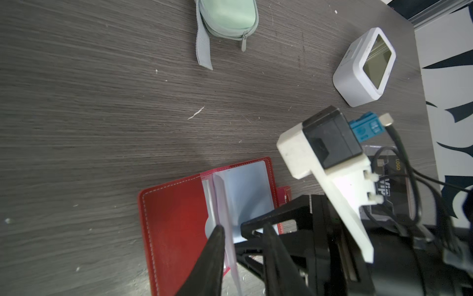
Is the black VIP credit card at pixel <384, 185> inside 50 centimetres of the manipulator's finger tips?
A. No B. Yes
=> B. Yes
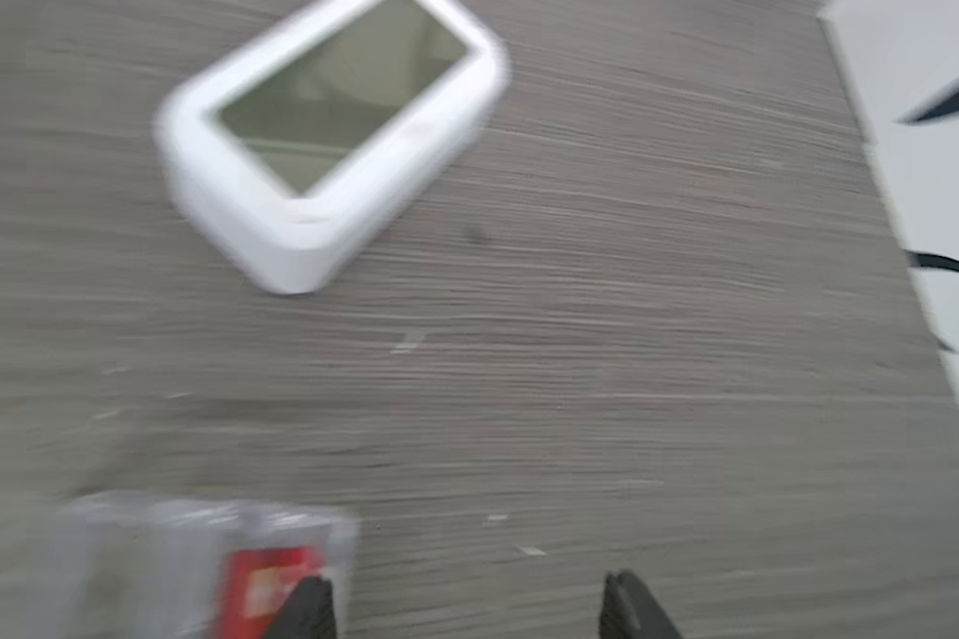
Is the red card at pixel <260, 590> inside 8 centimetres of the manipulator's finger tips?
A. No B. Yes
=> A. No
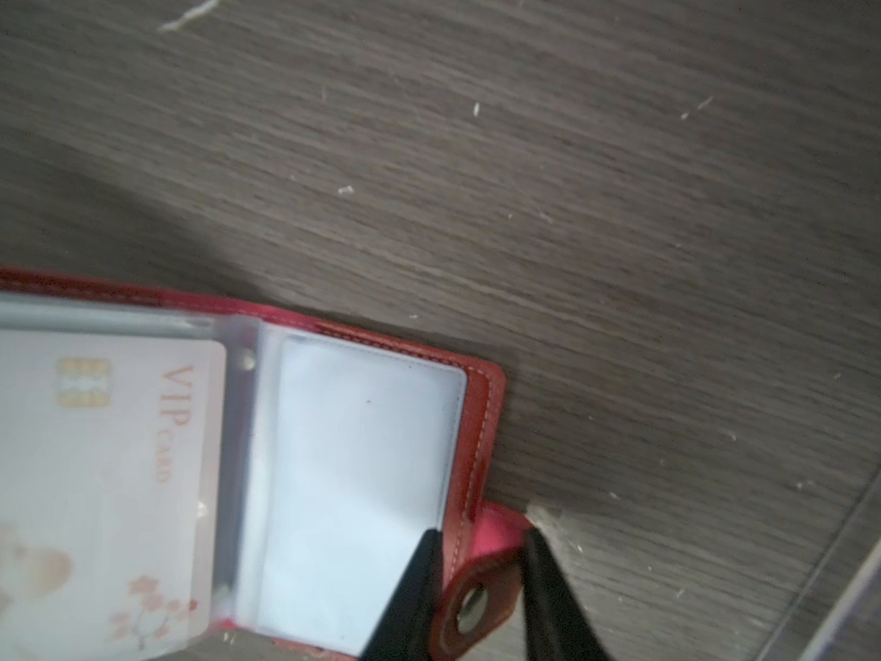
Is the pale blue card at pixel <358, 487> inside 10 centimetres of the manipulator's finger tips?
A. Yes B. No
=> A. Yes
